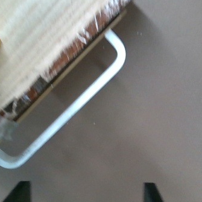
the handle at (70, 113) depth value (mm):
219
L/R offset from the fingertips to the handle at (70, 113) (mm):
19 to the left
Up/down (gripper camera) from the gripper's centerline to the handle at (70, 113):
up
